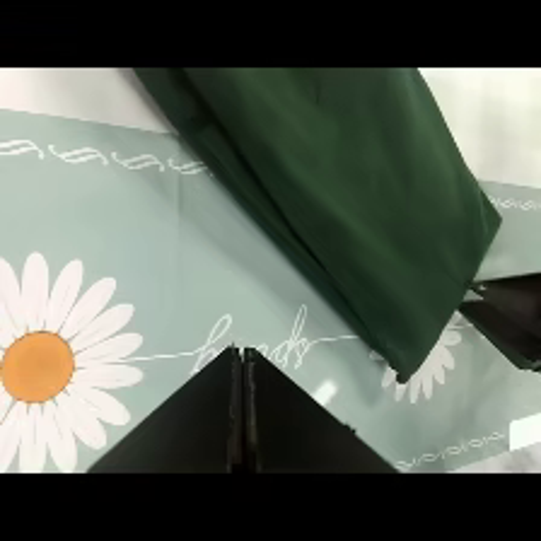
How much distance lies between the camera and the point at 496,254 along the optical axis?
1.801ft

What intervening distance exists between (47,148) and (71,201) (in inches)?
1.17

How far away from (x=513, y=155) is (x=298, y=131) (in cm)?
29.2

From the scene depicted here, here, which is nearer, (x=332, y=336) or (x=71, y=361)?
(x=71, y=361)

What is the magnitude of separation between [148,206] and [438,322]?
9.83 inches

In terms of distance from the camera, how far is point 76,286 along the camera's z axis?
0.316m

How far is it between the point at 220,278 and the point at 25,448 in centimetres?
14.9

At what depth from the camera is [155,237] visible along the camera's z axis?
34.3 cm

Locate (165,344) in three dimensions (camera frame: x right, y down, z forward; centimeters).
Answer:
(-5.2, 3.9, 34.9)

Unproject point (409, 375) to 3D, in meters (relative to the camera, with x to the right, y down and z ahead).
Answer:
(0.123, 0.075, 0.456)

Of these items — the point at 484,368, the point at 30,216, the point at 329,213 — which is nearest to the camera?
the point at 30,216

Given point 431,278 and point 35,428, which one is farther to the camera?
point 431,278

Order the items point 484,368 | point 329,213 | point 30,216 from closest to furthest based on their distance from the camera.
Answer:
point 30,216
point 329,213
point 484,368

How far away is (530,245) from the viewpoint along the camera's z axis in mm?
583

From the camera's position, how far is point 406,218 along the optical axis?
1.445 feet

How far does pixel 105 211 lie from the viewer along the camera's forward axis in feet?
1.061

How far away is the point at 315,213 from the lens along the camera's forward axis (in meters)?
0.380

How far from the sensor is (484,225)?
50.1 centimetres

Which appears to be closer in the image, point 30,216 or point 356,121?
point 30,216

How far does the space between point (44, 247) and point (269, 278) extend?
15.0cm

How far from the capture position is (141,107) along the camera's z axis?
33.3 cm

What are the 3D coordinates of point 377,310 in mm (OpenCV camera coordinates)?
(92, 22, 424)

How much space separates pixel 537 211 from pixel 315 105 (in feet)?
1.053
